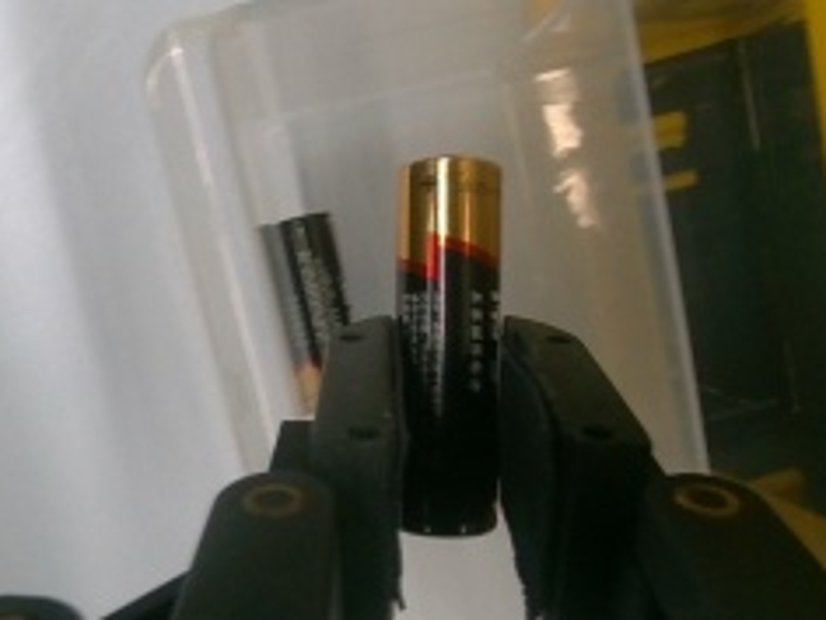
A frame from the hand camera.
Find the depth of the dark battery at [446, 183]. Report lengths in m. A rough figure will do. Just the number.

0.10

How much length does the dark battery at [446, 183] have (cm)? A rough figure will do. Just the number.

5

